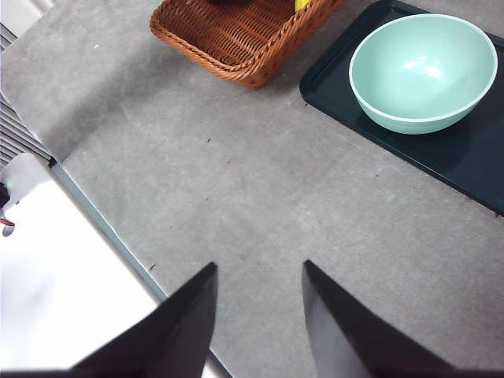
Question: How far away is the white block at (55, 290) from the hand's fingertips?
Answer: 37.0 cm

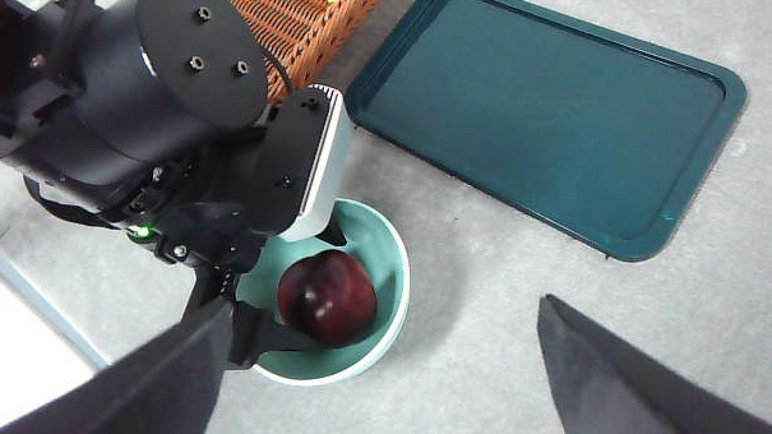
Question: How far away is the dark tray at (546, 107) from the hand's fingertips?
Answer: 34.5 cm

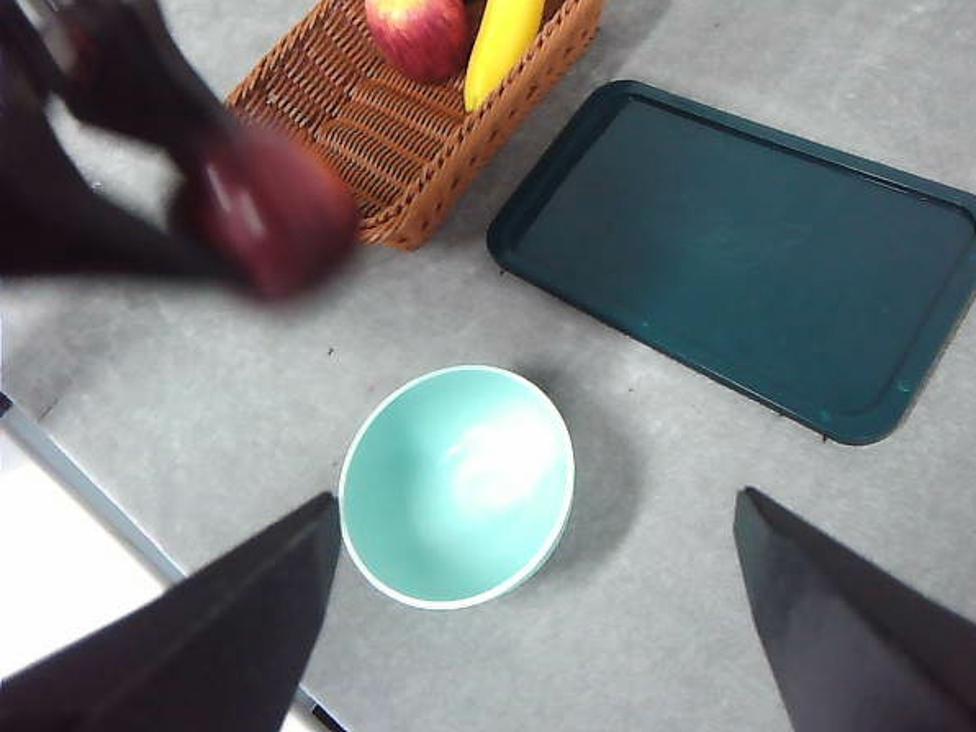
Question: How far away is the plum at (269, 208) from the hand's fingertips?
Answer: 14.7 cm

